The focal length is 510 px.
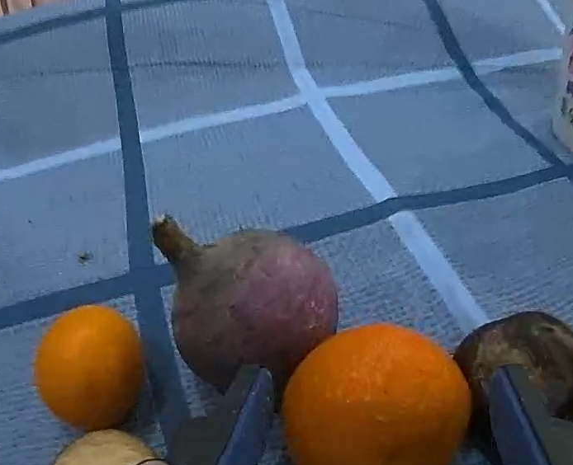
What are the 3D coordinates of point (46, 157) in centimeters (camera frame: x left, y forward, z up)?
(13.4, 25.6, 4.1)

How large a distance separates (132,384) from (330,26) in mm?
250

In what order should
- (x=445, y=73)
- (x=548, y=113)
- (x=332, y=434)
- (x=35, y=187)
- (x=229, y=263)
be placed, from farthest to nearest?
1. (x=445, y=73)
2. (x=548, y=113)
3. (x=35, y=187)
4. (x=229, y=263)
5. (x=332, y=434)

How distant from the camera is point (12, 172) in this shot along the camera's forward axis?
9.76 inches

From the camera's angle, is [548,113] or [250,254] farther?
[548,113]

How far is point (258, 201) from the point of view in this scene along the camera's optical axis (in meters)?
0.221

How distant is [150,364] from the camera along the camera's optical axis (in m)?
0.163

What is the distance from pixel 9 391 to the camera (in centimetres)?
15.5

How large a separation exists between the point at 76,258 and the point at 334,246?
10.8 cm

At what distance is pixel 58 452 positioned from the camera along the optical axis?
13.8cm

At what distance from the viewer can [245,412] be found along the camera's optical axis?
0.099m

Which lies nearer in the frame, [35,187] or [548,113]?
[35,187]

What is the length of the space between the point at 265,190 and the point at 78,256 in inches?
3.44

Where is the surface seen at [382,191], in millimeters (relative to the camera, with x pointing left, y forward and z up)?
(-42, 218, 18)

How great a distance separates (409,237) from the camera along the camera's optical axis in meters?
0.196

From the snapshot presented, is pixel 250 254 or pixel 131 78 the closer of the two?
pixel 250 254

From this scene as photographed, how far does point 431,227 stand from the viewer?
0.200 metres

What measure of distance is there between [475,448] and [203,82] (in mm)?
241

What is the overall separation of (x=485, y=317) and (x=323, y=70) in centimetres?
19.0

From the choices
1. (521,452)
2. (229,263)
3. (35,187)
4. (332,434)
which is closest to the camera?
(521,452)

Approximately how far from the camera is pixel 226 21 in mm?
300

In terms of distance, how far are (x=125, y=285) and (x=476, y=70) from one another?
249 mm

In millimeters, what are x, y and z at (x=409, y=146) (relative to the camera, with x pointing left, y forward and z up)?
(-61, 246, 43)
